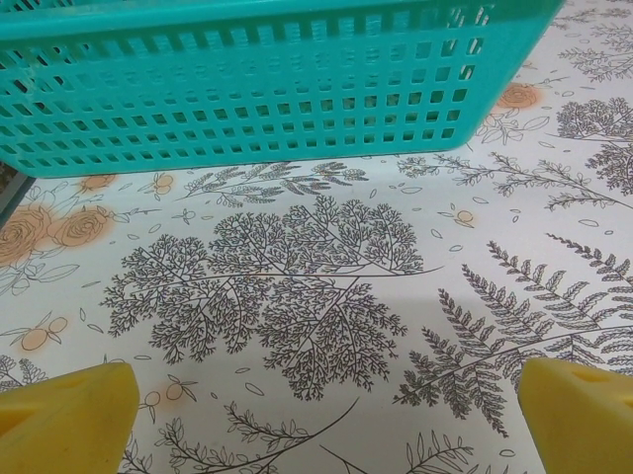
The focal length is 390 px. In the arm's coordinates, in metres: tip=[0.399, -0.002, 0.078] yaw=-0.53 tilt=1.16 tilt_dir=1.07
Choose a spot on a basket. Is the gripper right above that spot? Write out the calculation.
Basket: at (120, 86)
Where the gripper would land: (340, 439)
Offset right in the image ~ -0.092 m
Offset up in the image ~ 0.133 m
Image right, in the arm's axes = (cos(yaw), sin(yaw)) = (cos(-0.53), sin(-0.53)) = (0.863, -0.506)
Image up, in the arm's axes = (-sin(yaw), cos(yaw)) = (0.506, 0.863)
Move = offset right * image right + offset up * image up = -0.092 * (0.863, -0.506) + 0.133 * (0.506, 0.863) = (-0.012, 0.161) m
Goal = tip + move = (0.399, -0.002) + (-0.012, 0.161) = (0.387, 0.159) m
Distance to move = sqrt((-0.012)**2 + 0.161**2) = 0.161 m
Lined up (within 0.02 m)? 0.161 >= 0.02, so no
